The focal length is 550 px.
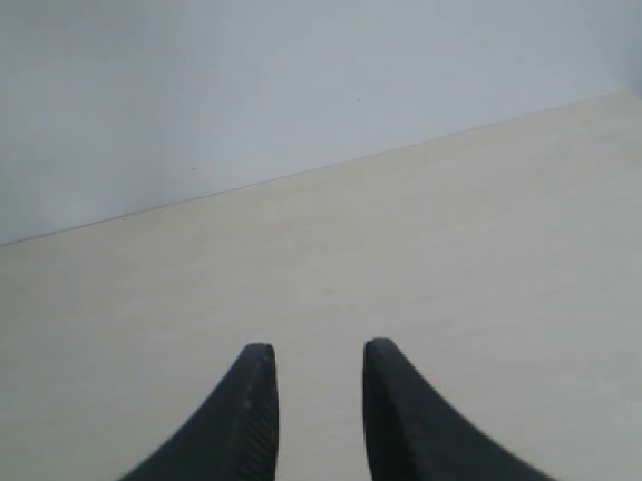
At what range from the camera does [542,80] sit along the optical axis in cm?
64.1

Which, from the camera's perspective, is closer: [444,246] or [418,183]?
[444,246]

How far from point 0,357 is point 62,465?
0.161 meters

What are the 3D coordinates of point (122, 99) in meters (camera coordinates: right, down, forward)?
(-0.208, -0.147, 0.570)

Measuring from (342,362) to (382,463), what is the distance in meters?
0.383

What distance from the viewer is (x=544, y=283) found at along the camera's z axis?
498mm

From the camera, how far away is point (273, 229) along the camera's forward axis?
620mm

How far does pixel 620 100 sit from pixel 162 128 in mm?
545

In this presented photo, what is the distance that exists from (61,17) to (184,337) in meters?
0.319

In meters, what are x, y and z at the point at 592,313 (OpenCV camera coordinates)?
(0.225, 0.060, 0.466)

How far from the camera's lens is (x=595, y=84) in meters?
0.658

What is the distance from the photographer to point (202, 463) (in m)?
0.074

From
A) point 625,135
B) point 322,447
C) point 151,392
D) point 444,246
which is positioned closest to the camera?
point 322,447

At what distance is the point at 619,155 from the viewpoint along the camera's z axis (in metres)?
0.604

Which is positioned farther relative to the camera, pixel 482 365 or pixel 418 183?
pixel 418 183

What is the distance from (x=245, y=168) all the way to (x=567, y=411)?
424 mm

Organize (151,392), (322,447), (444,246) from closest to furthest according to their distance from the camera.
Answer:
1. (322,447)
2. (151,392)
3. (444,246)

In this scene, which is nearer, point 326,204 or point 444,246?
point 444,246

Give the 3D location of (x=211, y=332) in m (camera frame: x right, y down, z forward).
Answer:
(-0.105, 0.088, 0.527)

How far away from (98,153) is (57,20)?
151 millimetres

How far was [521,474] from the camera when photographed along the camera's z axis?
70 millimetres

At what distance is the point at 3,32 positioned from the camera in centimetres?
50.4

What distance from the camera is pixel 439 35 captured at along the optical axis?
1.895ft
